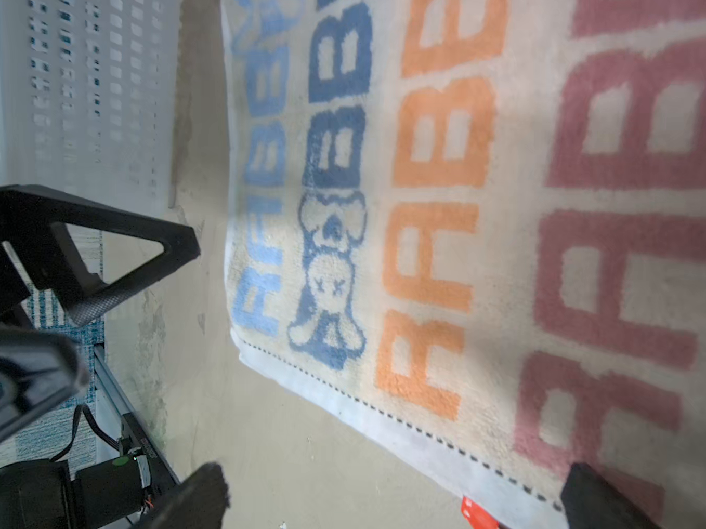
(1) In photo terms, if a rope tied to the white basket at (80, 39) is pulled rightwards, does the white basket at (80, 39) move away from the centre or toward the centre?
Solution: toward the centre
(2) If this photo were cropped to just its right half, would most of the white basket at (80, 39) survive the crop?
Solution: no
